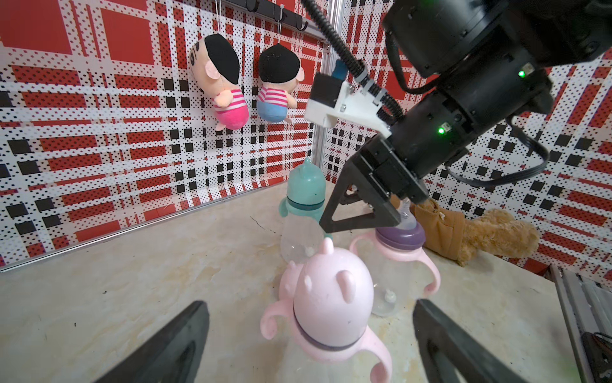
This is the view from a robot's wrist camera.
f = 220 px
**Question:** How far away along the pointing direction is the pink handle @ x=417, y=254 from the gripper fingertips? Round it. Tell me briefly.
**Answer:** Around 17 cm to go.

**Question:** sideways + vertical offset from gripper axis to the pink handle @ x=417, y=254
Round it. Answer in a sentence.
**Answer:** The sideways and vertical offset from the gripper's axis to the pink handle @ x=417, y=254 is 15 cm right and 12 cm down.

